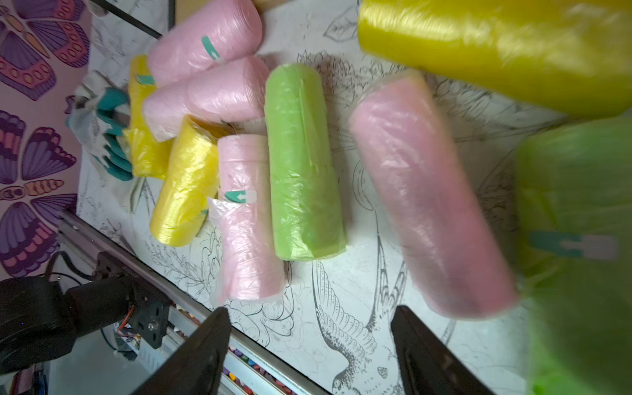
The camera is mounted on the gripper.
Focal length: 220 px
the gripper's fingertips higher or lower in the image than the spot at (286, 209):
Lower.
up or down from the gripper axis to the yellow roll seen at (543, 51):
Up.
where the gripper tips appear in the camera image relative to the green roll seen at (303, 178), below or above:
Below.
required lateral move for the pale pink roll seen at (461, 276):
Right.
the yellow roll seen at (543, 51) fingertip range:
0.16 metres.
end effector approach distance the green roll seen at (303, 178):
0.09 metres.
